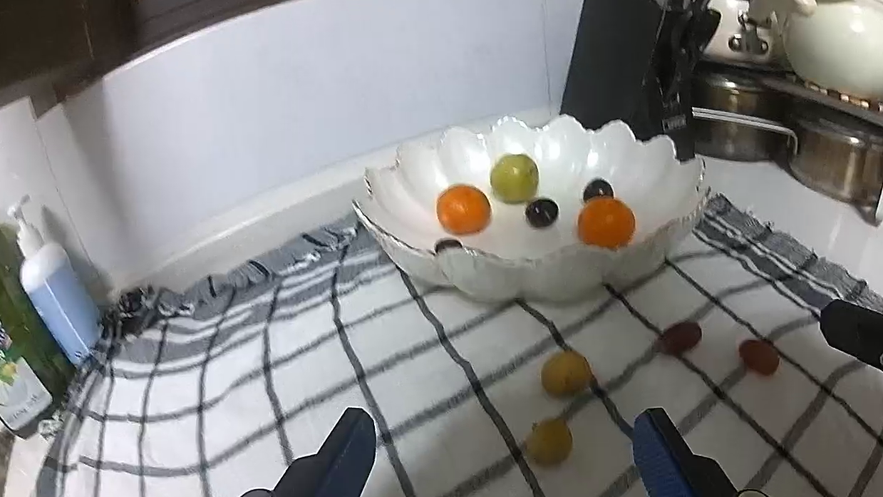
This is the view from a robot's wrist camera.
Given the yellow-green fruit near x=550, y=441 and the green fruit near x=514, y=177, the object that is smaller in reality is the yellow-green fruit.
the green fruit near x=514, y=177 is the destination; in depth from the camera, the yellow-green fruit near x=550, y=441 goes farther
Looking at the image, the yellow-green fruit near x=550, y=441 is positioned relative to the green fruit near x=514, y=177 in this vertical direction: down.
